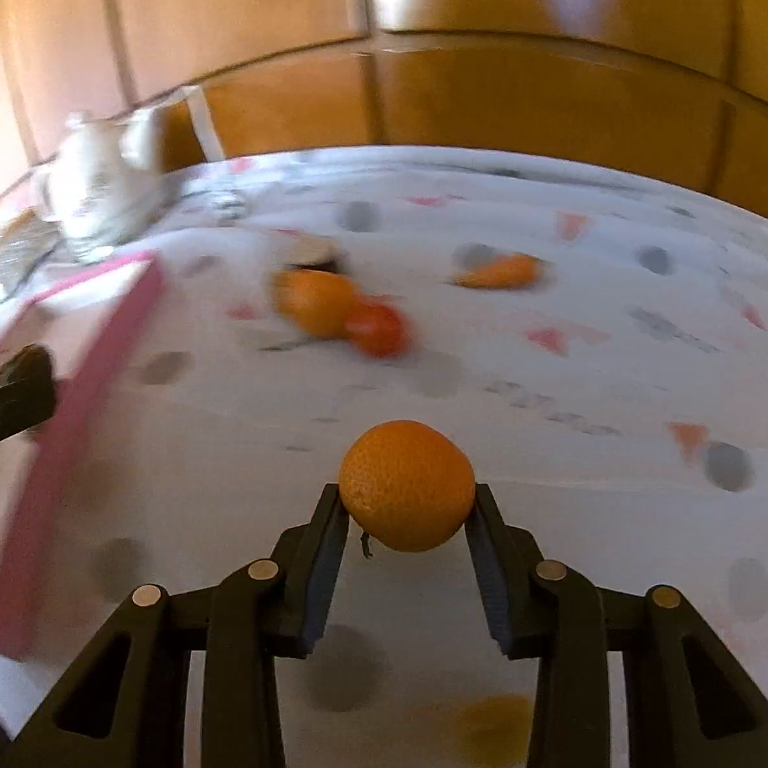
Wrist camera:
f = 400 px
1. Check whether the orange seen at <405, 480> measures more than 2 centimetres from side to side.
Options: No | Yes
Yes
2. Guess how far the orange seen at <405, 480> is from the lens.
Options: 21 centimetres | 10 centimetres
10 centimetres
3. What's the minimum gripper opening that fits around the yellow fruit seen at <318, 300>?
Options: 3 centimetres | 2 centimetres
3 centimetres
